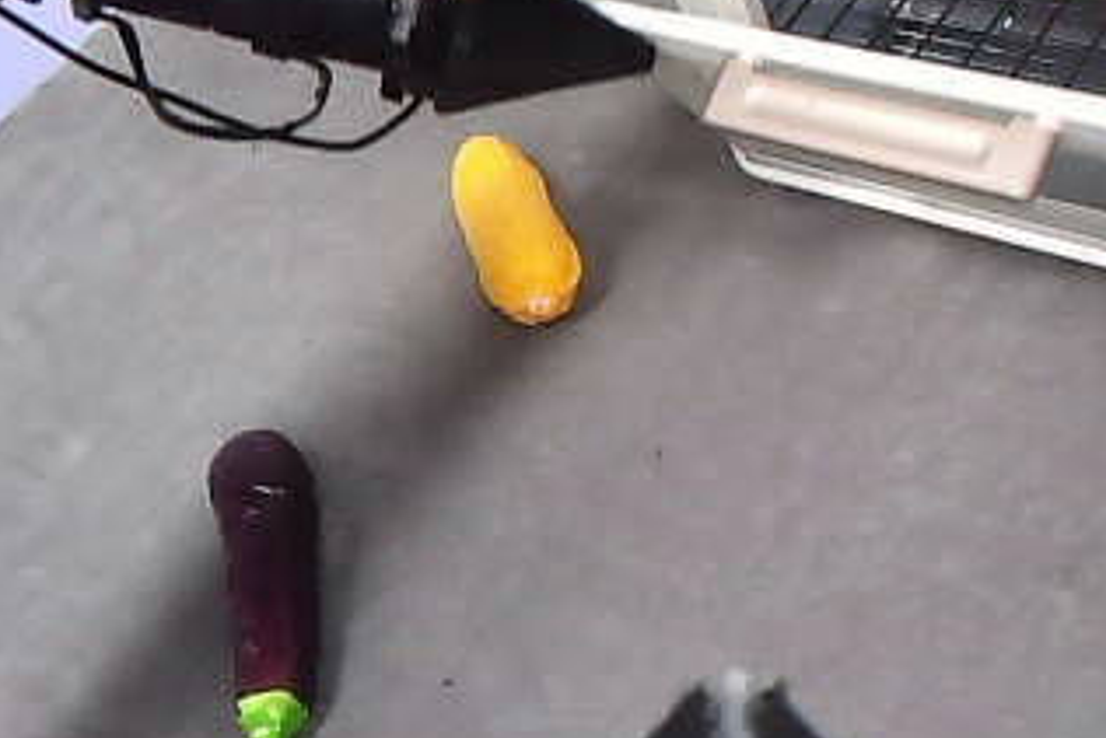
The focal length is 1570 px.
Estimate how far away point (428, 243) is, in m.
0.822
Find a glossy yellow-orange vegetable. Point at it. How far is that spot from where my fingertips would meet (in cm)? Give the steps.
Where the fingertips would meet: pixel (744, 722), depth ≈ 13.4 cm
Glossy yellow-orange vegetable: pixel (519, 239), depth ≈ 74.9 cm
Ahead = object depth − fingertip depth = 74.9 − 13.4 = 61.5 cm
Right of the fingertips ≈ -10.8 cm
Down from the fingertips ≈ -11.1 cm
Straight-line distance = √(ahead² + right² + down²) = √(61.5² + (-10.8)² + (-11.1)²) = 63.4 cm
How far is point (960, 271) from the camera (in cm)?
71.8
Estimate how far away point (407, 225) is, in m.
0.834
